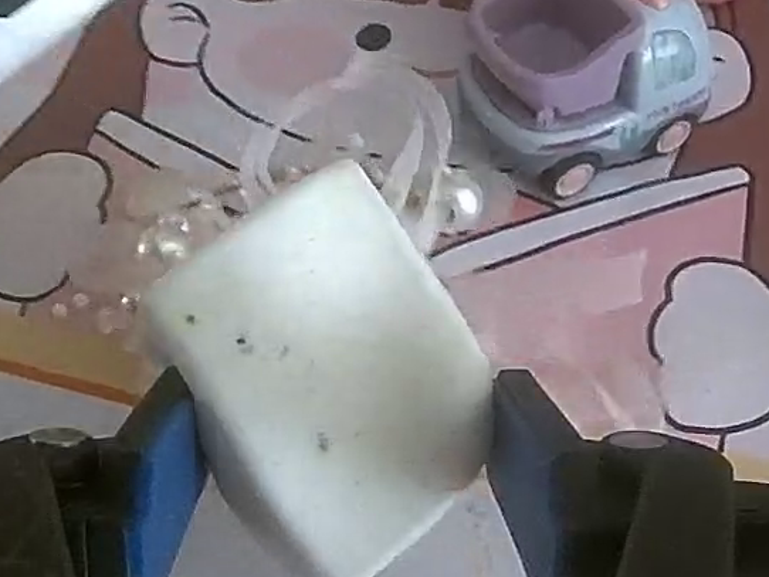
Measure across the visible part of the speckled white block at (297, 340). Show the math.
True span ≈ 4.7 cm
Edges: (224, 236), (430, 527)
Span in the image = √((430 - 224)² + (527 - 236)²) = 357 px
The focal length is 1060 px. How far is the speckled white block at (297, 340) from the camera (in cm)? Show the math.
Distance = focal length · true span / span in the image = 1060 · 4.7 / 357 = 14.0 cm
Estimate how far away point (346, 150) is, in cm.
26.6
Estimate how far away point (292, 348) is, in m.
0.14
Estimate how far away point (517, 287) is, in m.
0.24
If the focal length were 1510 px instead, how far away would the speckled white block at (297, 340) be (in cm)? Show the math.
Distance = focal length · true span / span in the image = 1510 · 4.7 / 357 = 19.9 cm
